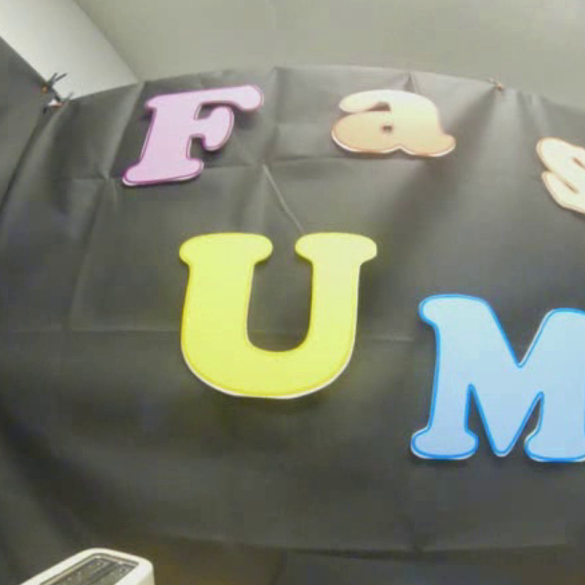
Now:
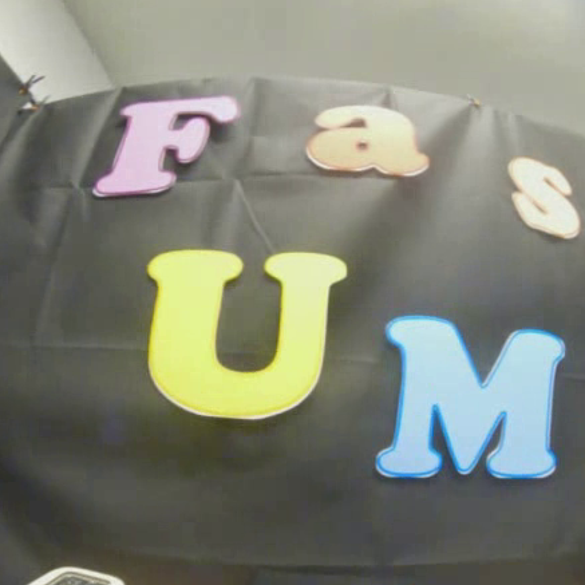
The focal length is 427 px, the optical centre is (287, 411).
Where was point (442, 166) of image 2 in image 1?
[469, 147]
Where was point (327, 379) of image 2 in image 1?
[360, 358]
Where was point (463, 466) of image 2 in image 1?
[500, 448]
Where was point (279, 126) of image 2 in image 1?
[303, 112]
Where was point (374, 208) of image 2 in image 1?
[402, 188]
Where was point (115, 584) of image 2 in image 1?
[143, 565]
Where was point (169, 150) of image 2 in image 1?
[195, 139]
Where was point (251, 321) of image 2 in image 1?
[282, 301]
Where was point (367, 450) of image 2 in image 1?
[402, 431]
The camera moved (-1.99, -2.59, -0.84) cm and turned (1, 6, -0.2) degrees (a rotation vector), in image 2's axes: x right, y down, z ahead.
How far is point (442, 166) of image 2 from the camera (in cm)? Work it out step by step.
Same point in image 1: (469, 147)
Lens distortion: too large to triangulate
Depth by eye ≈ 77.3 cm
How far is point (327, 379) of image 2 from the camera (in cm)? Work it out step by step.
Same point in image 1: (360, 358)
Lens distortion: too large to triangulate
Depth by eye ≈ 75.4 cm
